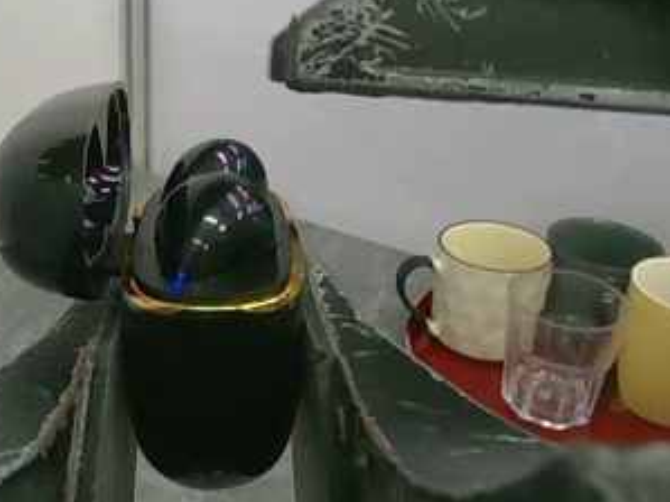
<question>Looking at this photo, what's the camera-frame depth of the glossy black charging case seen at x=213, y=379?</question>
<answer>about 11.6cm</answer>
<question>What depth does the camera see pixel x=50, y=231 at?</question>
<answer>about 10.4cm</answer>
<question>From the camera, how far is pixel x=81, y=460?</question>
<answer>about 7.4cm</answer>
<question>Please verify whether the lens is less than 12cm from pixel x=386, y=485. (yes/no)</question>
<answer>yes</answer>
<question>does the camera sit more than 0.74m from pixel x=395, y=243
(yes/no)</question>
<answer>yes</answer>
